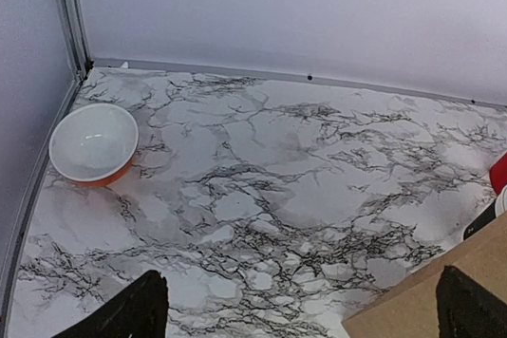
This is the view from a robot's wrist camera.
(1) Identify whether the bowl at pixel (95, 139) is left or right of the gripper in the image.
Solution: Left
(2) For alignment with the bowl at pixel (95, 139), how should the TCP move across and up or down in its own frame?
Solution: 0.267 metres left, then 0.082 metres down
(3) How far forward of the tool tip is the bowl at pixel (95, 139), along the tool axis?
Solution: 0.258 metres
